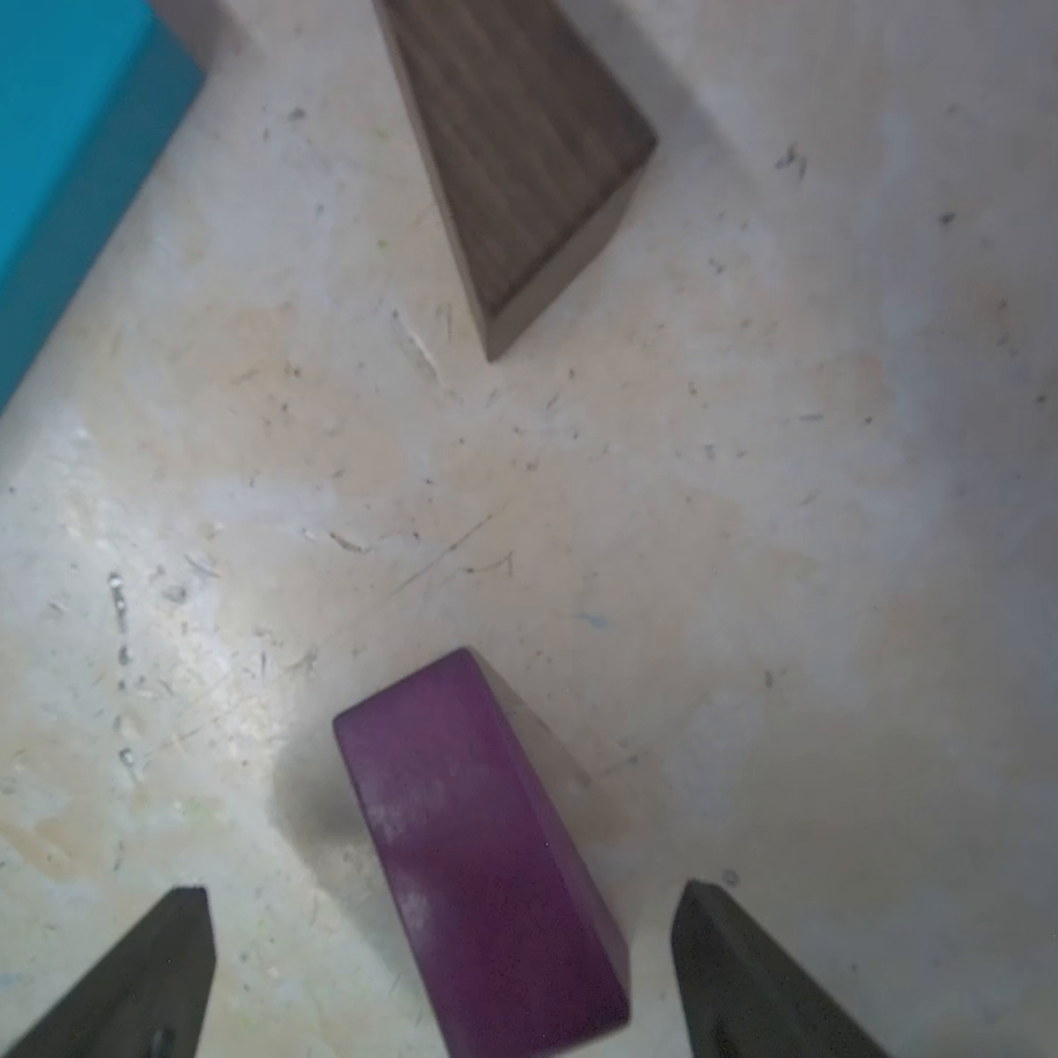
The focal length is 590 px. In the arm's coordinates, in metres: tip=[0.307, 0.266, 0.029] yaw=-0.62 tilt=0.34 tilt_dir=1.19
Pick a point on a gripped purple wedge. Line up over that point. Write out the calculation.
Gripped purple wedge: at (521, 953)
Where the gripper would land: (451, 900)
Error right in the picture: about 0.011 m
Error up in the picture: about -0.005 m
Picture right, in the arm's axes = (cos(yaw), sin(yaw)) = (cos(-0.62), sin(-0.62)) = (0.814, -0.581)
Picture up, in the arm's axes = (-sin(yaw), cos(yaw)) = (0.581, 0.814)
Move = error right * picture right + error up * picture up = 0.011 * (0.814, -0.581) + (-0.005) * (0.581, 0.814) = (0.006, -0.010) m
Goal = tip + move = (0.307, 0.266) + (0.006, -0.010) = (0.313, 0.256) m
Distance to move = sqrt(0.006^2 + (-0.010)^2) = 0.012 m
Lined up before moving (within 0.02 m)? 0.012 < 0.02, so yes
